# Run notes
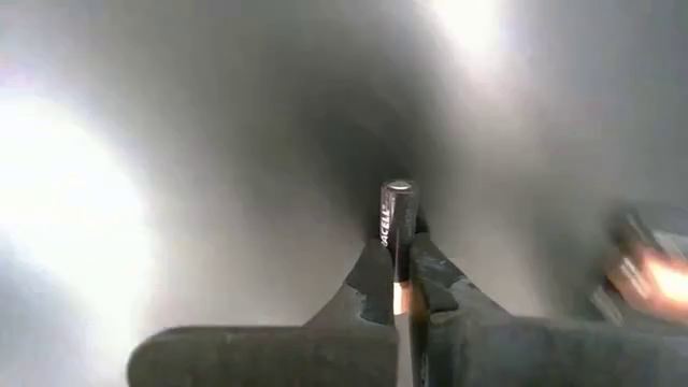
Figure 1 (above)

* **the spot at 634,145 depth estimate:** 4.1 inches
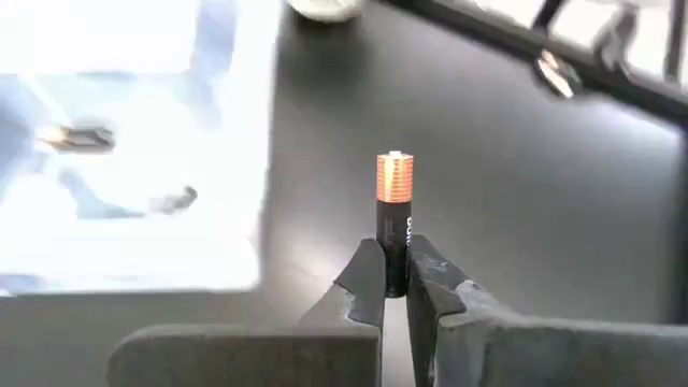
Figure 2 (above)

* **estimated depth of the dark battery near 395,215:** 3.9 inches
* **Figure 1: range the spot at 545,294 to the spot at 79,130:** 6.8 inches
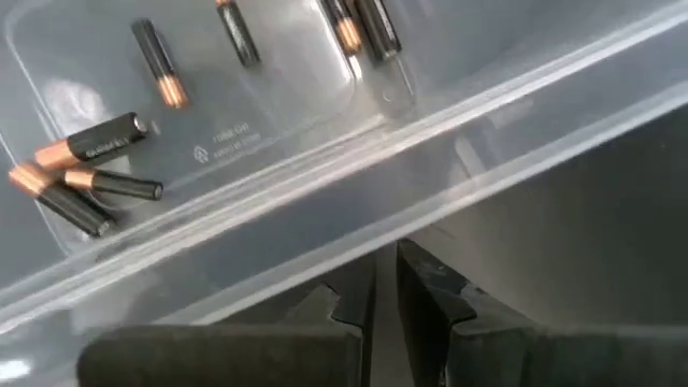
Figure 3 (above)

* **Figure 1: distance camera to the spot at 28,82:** 4.6 inches
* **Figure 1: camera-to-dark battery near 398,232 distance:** 4.3 inches
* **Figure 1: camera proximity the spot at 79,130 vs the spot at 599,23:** the spot at 599,23
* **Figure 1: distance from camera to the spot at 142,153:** 4.8 inches
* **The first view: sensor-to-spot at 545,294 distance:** 4.8 inches
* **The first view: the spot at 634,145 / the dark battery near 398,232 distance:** 3.0 inches
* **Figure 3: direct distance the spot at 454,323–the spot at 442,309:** 0.2 inches
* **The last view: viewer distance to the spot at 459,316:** 2.4 inches
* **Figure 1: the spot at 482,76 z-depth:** 4.1 inches
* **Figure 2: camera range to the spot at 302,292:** 10.3 inches
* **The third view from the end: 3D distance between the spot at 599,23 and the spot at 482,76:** 1.3 inches
